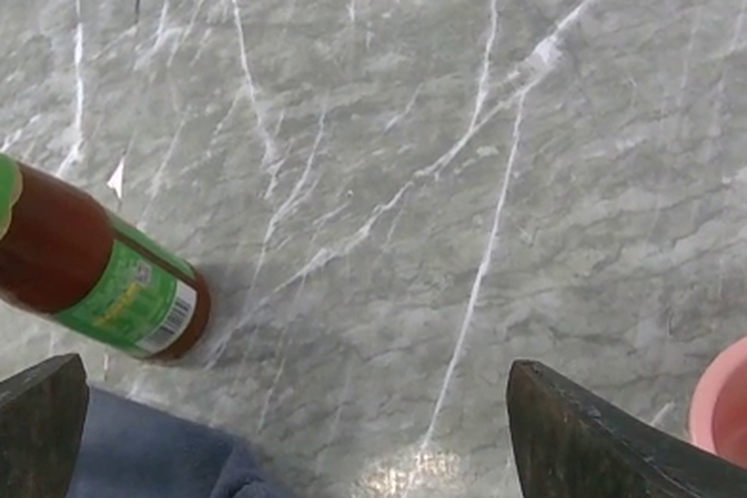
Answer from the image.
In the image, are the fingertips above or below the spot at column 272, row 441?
above
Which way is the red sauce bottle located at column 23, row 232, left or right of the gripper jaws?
left
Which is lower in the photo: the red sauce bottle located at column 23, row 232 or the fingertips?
the fingertips
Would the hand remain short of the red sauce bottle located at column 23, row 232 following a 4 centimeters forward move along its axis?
yes
